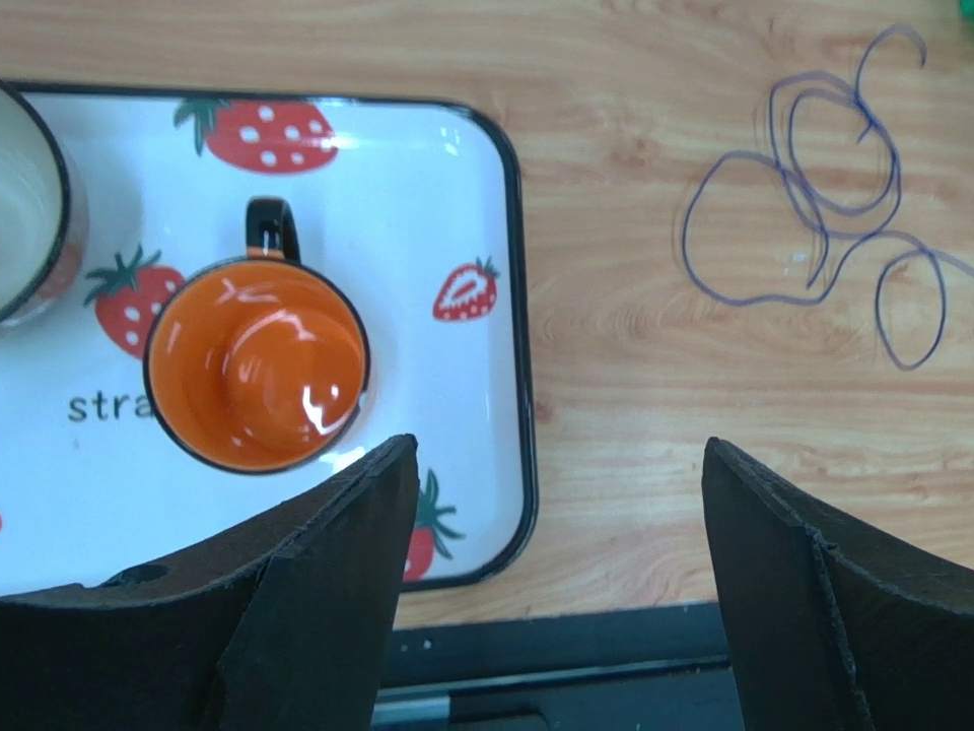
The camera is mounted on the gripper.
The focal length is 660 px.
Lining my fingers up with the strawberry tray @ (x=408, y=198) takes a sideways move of 8.9 cm to the left.
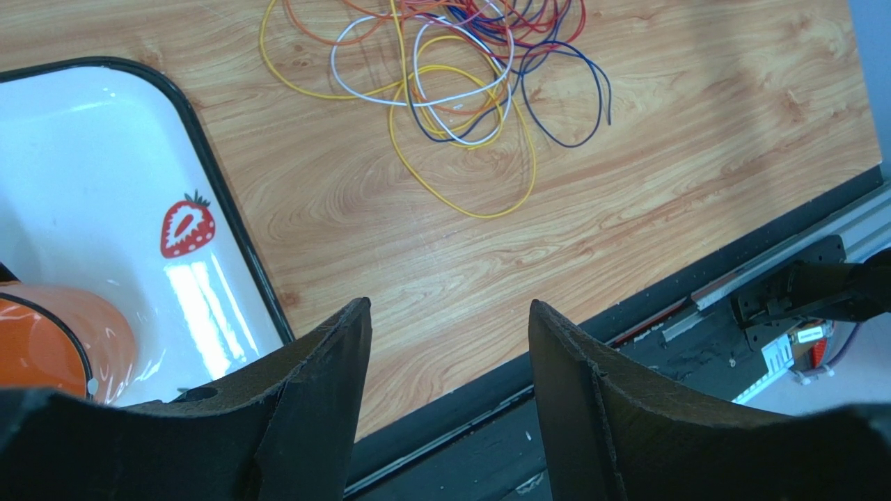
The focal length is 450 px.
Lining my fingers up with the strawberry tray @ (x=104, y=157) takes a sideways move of 21.0 cm to the left.
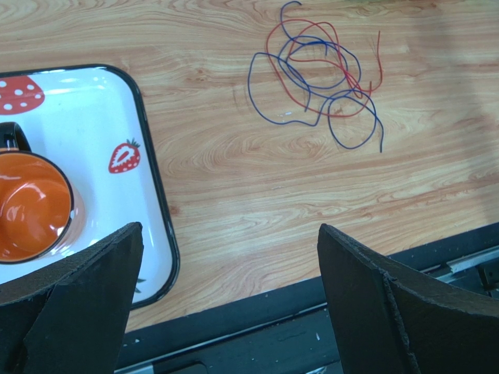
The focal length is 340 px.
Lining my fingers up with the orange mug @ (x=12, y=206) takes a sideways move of 21.5 cm to the left.
